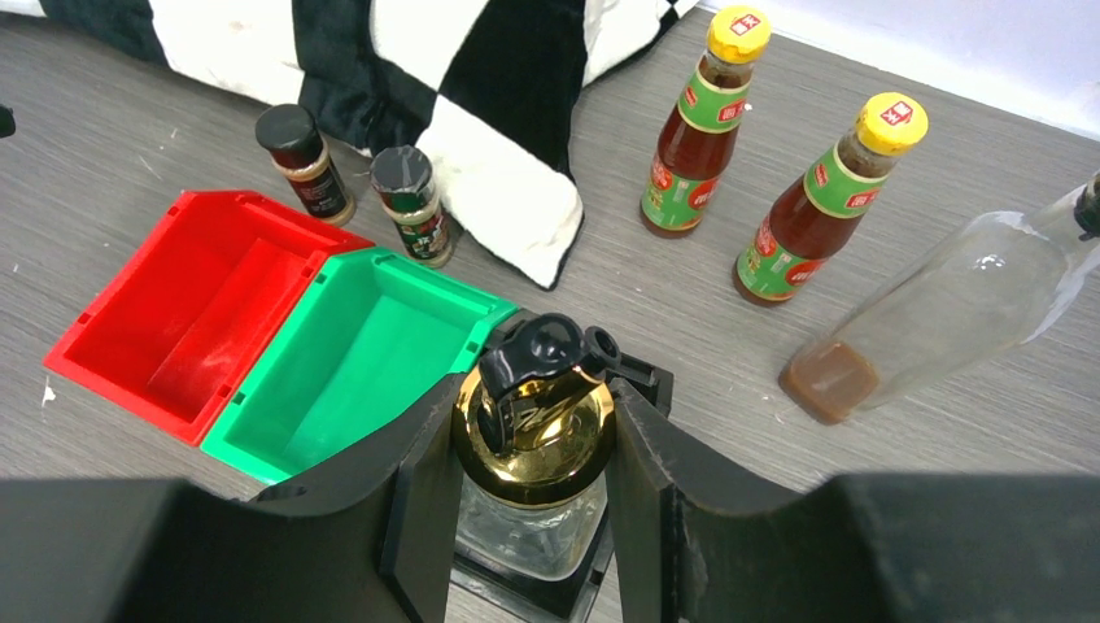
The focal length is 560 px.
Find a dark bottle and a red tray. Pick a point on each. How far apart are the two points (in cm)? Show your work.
Dark bottle: at (288, 135), depth: about 37.7 cm
Red tray: at (162, 347), depth: about 41.5 cm
Gap across the image: about 18.3 cm
Depth gap = 41.5 - 37.7 = 3.8 cm
Straight-line distance = sqrt(gap across the image^2 + depth gap^2) = sqrt(18.3^2 + 3.8^2) = 18.7 cm
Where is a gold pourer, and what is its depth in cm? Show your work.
Pixel: (532, 418)
Edges: (528, 508), (540, 316)
Apparent span = sqrt((540 - 528)^2 + (508 - 316)^2) = 192 px
True span: about 4.1 cm
Depth = focal length * true span / apparent span = 560 * 4.1 / 192 = 12.0 cm
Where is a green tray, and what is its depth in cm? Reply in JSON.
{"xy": [387, 327], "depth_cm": 43.5}
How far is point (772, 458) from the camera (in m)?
0.40
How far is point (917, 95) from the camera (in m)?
0.54
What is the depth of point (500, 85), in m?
0.38
